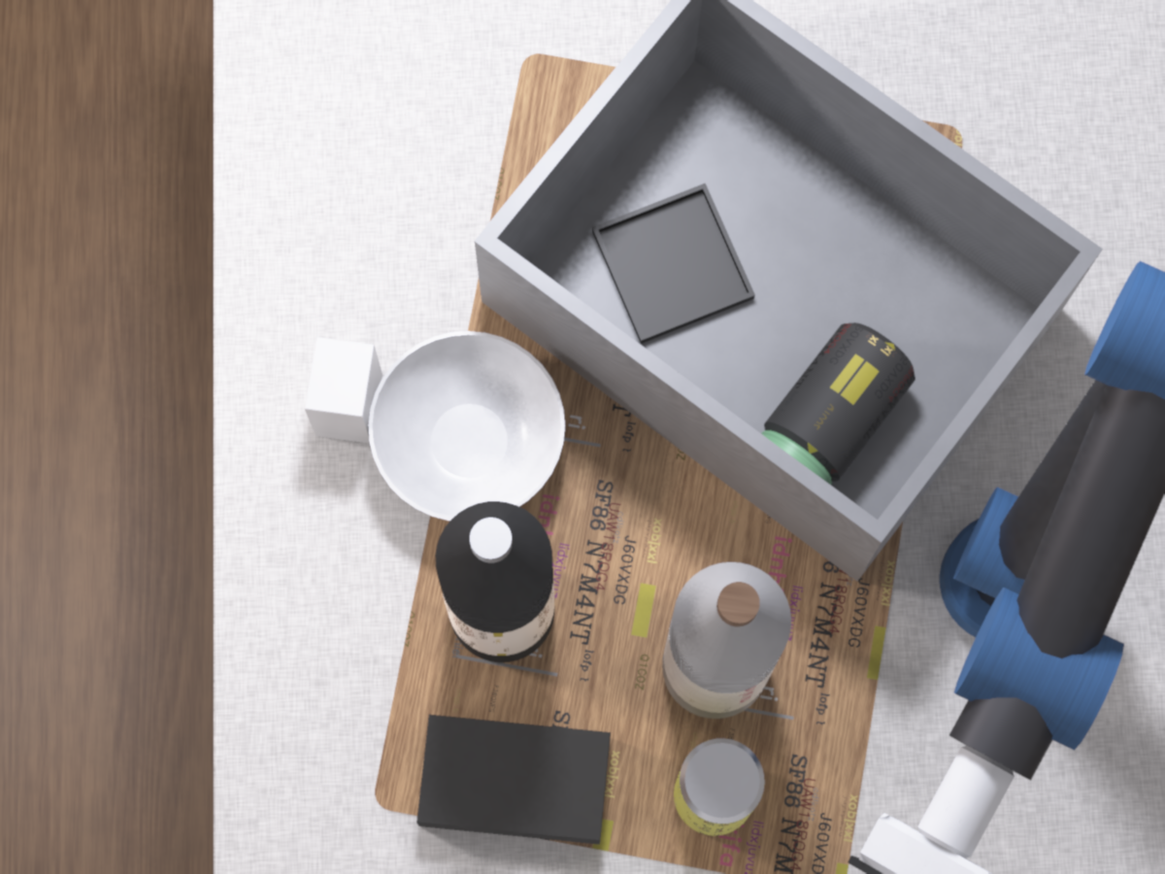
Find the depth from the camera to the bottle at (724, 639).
1.9 meters

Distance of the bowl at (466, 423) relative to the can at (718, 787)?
0.4 meters

